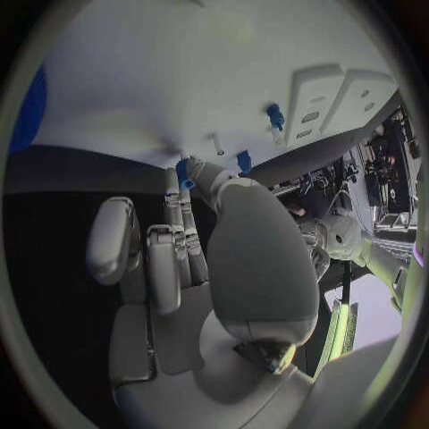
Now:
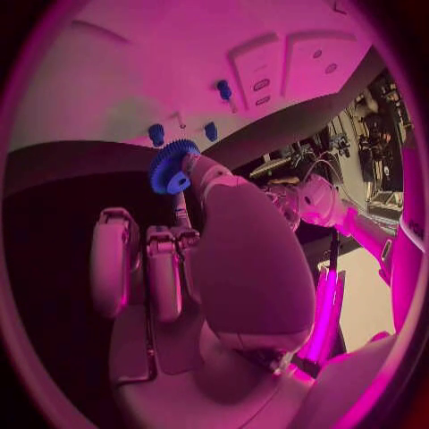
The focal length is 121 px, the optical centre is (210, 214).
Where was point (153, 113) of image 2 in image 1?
[188, 128]
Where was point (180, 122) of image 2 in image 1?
[219, 148]
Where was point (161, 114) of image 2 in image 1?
[196, 134]
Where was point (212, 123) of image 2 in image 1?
[245, 152]
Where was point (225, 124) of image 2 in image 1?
[262, 153]
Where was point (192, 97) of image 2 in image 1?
[239, 119]
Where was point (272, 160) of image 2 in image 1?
[281, 188]
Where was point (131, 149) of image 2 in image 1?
[150, 170]
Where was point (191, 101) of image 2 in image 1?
[236, 123]
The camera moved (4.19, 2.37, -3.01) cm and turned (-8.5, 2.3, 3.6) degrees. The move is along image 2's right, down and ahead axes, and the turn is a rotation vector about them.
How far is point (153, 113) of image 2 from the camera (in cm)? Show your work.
In image 1: (188, 128)
Lens distortion: too large to triangulate
Estimated depth ≈ 12.0 cm
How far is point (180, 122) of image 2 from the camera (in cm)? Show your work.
In image 1: (219, 148)
Lens distortion: too large to triangulate
Estimated depth ≈ 14.1 cm
